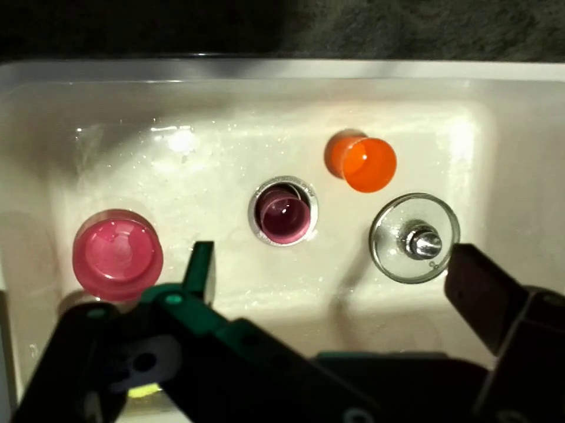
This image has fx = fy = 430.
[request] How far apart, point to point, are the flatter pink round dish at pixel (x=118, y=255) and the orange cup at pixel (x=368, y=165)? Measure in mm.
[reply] 387
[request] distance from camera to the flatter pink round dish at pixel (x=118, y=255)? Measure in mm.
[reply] 613
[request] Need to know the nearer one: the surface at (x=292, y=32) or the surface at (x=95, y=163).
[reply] surface at (x=292, y=32)
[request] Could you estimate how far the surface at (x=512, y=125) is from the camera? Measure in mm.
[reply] 666
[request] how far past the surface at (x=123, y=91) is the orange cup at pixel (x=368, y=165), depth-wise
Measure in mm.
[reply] 99
